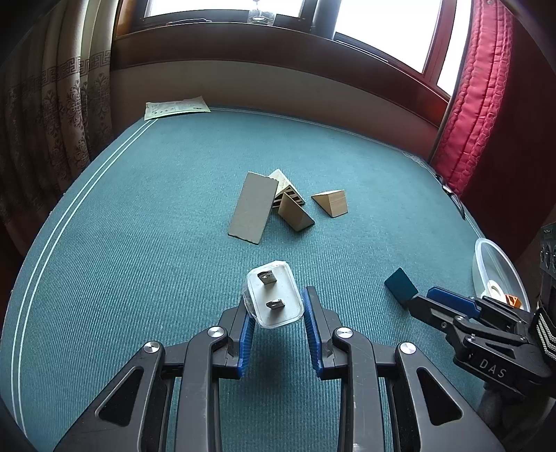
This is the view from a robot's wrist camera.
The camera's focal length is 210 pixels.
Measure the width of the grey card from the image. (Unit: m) I'd estimate 0.030 m.
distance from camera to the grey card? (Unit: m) 0.185 m or so.
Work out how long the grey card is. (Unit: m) Approximately 0.059 m.
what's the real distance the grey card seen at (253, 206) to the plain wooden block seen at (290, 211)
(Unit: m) They're about 0.037 m apart.
